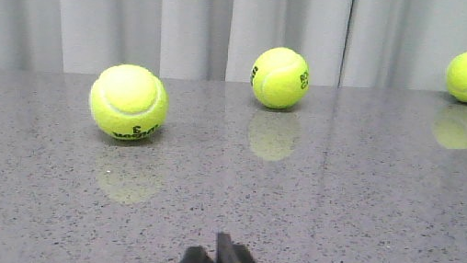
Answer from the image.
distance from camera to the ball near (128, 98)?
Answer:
37.4 cm
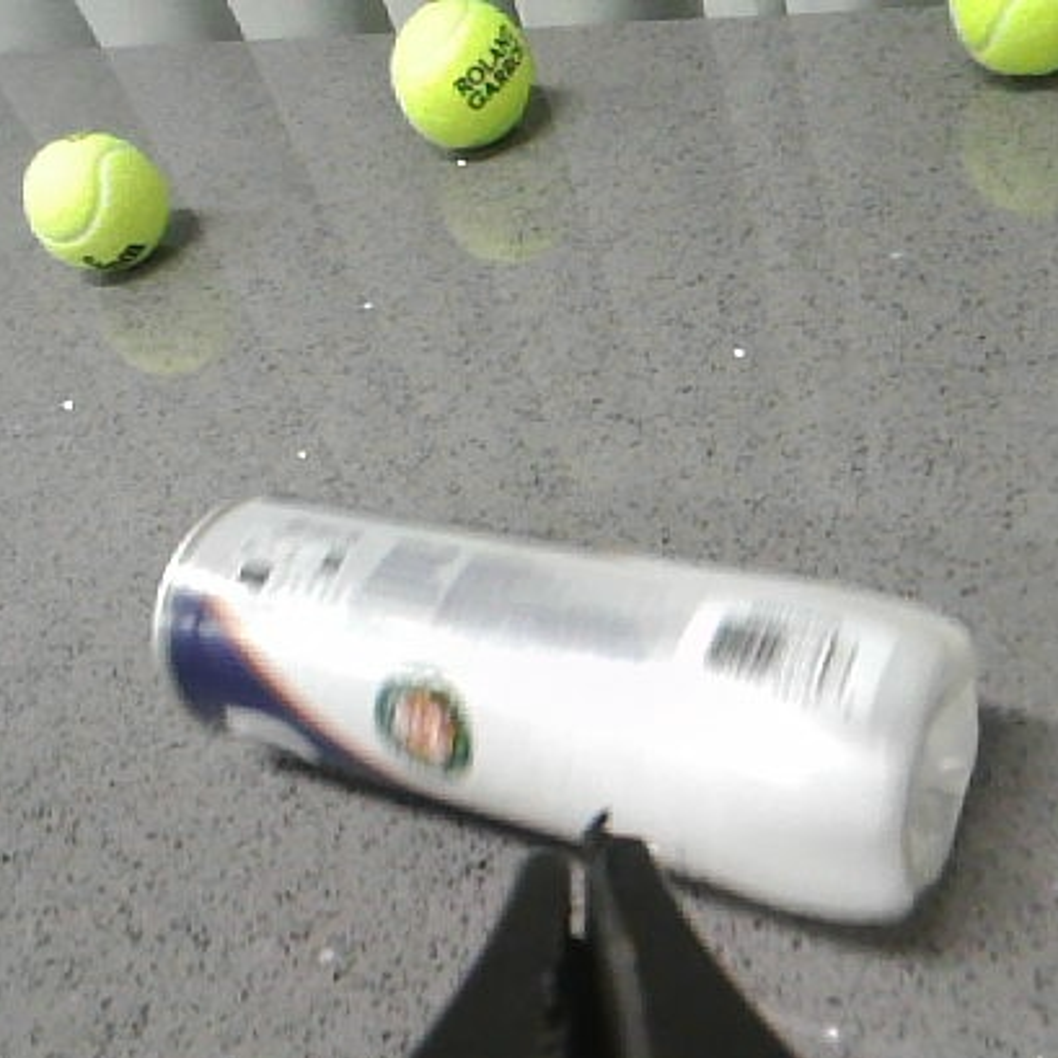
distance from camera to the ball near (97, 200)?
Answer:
61.4 cm
